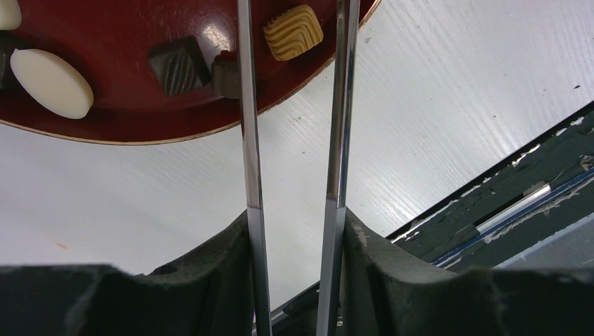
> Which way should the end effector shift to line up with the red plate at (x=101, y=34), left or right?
left
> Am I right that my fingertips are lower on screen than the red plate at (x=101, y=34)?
yes
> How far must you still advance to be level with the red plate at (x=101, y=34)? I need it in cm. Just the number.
8.0
